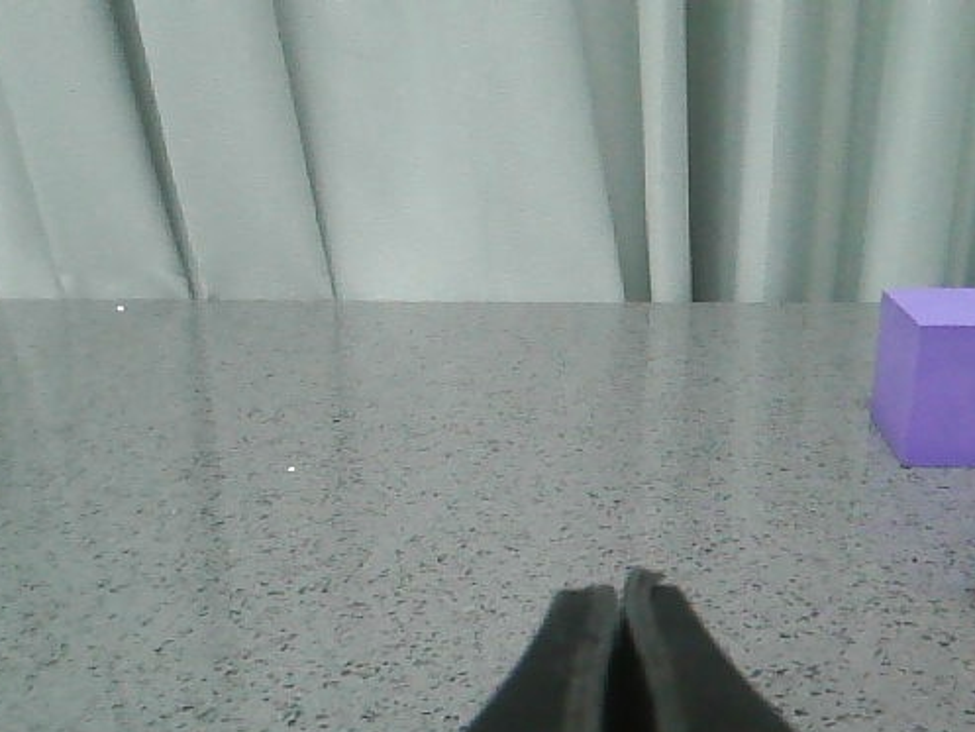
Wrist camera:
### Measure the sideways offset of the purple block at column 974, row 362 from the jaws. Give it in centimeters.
Right by 14.2 centimeters.

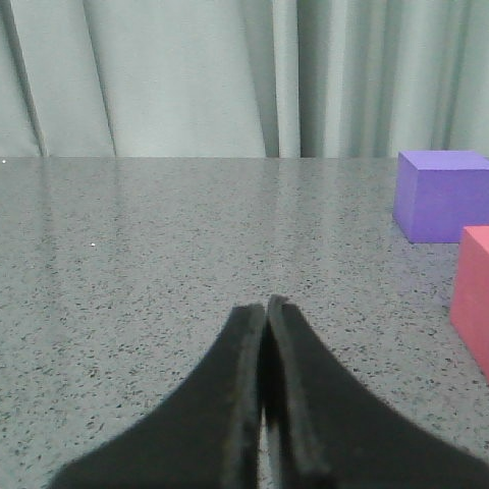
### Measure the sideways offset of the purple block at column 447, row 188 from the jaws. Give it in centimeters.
Right by 14.1 centimeters.

